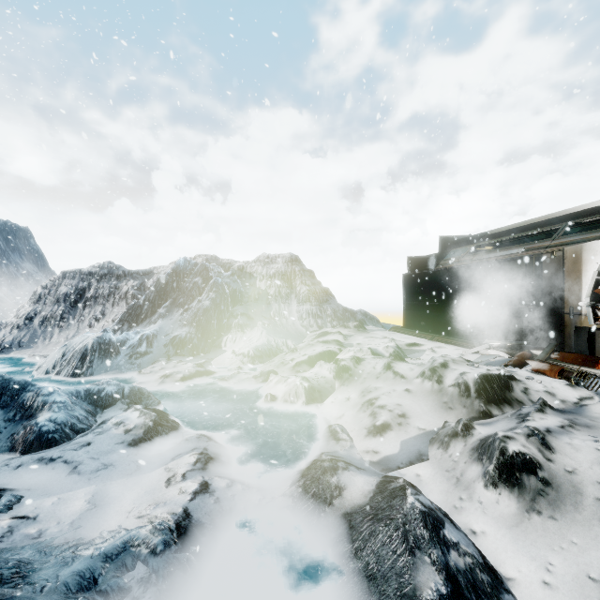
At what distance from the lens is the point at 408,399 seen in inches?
245

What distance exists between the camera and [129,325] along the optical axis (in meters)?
15.1

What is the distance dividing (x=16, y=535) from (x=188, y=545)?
77.5 inches

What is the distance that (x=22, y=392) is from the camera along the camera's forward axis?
6.29m

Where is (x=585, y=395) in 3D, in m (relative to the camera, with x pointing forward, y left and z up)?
(5.55, -5.28, -1.76)

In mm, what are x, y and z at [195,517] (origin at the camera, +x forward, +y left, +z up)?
(3680, 1282, -2662)

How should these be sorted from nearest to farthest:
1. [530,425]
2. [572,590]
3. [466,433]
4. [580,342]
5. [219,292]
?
[572,590] → [530,425] → [466,433] → [580,342] → [219,292]

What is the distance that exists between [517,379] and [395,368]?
2407 millimetres

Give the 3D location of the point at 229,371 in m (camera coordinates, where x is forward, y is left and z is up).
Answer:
(11.00, 2.60, -2.63)

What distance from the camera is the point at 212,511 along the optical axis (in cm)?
384

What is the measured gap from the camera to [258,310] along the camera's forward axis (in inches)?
672

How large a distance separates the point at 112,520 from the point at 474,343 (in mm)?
10140

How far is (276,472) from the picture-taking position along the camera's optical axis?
16.2 feet

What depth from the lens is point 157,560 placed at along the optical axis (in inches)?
122

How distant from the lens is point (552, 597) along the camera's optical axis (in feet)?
8.55

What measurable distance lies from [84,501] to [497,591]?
483 centimetres

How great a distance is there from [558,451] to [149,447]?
629 cm

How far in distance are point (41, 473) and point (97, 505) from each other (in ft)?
5.11

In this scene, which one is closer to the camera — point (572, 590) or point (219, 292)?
point (572, 590)

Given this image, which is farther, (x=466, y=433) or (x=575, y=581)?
(x=466, y=433)

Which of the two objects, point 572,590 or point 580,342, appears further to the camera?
point 580,342

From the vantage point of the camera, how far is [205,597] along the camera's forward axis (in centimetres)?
295

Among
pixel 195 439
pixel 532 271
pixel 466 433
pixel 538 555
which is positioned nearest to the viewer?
pixel 538 555
